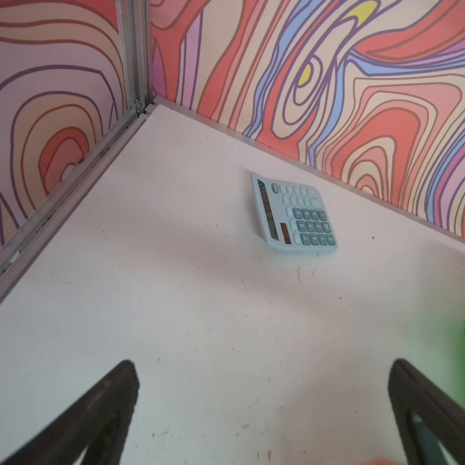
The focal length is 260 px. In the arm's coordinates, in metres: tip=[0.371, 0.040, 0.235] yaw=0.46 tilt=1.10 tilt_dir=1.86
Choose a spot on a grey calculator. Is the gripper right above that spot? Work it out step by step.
Grey calculator: pixel (292, 212)
Going straight down, the gripper lands at: (189, 408)
Error right in the image ≈ 0.119 m
Error up in the image ≈ 0.242 m
Image right, in the arm's axes = (cos(yaw), sin(yaw)) = (cos(0.46), sin(0.46)) = (0.896, 0.444)
Image up, in the arm's axes = (-sin(yaw), cos(yaw)) = (-0.444, 0.896)
Move = error right × image right + error up × image up = 0.119 × (0.896, 0.444) + 0.242 × (-0.444, 0.896) = (-0.001, 0.270) m
New position = tip + move = (0.371, 0.040) + (-0.001, 0.270) = (0.370, 0.310) m
Length of the move = √((-0.001)² + 0.270²) = 0.270 m
Lined up (within 0.02 m)? 0.270 ≥ 0.02, so no
